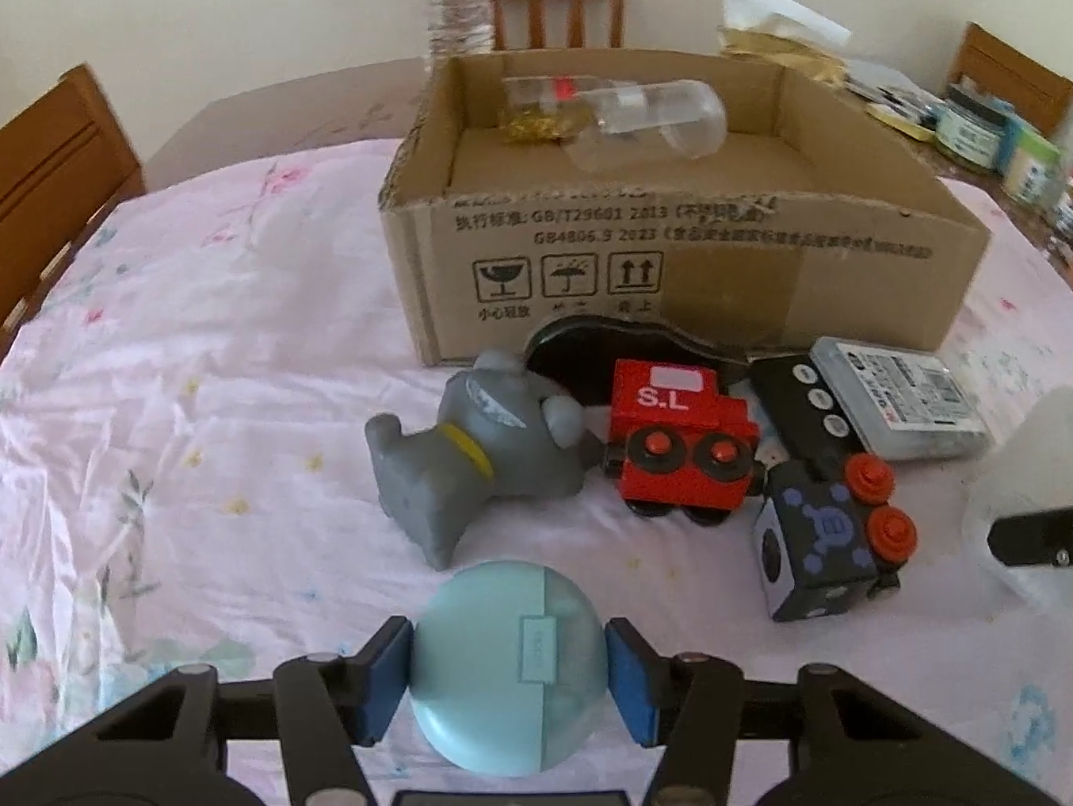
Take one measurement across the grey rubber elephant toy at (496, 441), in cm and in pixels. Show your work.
Physical size: about 6.8 cm
Opposite edges: (383, 507), (571, 399)
Size in pixels = sqrt((571 - 383)^2 + (507 - 399)^2) = 217 px
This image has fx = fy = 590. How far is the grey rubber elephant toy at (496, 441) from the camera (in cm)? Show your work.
Distance = focal length * physical size / size in pixels = 590 * 6.8 / 217 = 18.5 cm
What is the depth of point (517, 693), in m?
0.13
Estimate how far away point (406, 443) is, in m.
0.17
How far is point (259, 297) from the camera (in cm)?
27.0
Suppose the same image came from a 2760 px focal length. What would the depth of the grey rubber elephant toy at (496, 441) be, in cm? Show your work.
Distance = focal length * physical size / size in pixels = 2760 * 6.8 / 217 = 86.5 cm
